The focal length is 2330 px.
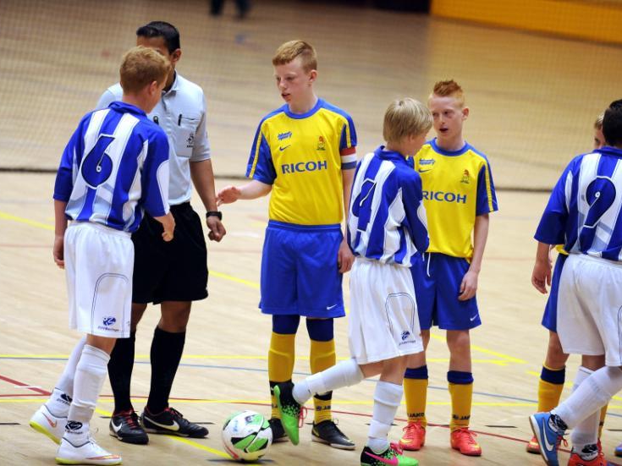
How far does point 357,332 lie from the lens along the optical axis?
10953mm

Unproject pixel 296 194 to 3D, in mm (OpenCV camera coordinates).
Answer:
(-73, -199, 11875)

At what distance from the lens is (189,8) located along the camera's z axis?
3112 inches

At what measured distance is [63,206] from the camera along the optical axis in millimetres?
10514

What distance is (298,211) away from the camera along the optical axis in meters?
11.9

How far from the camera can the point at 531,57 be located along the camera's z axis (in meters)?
68.1

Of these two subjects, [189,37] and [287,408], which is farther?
[189,37]

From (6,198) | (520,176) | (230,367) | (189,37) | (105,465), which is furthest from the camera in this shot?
(189,37)

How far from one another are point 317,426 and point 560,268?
1494 millimetres

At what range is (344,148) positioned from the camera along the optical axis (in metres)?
11.9

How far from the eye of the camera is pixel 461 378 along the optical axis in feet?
40.0

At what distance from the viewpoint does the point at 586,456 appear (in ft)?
37.7

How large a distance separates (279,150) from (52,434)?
2174mm

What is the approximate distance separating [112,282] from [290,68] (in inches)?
78.6

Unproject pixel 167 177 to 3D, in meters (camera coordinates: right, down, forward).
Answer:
(-0.65, -0.25, 10.48)

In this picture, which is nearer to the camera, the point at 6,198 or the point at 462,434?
the point at 462,434

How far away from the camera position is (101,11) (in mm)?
74741

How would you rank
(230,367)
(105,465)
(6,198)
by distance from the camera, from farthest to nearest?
(6,198) > (230,367) > (105,465)

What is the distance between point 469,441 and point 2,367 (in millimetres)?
3109

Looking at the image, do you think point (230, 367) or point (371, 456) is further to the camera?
point (230, 367)

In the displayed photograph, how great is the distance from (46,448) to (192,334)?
5345 millimetres

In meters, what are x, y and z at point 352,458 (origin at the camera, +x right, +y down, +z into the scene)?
(0.20, 1.12, 11.49)

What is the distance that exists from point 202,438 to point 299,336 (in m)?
4.95
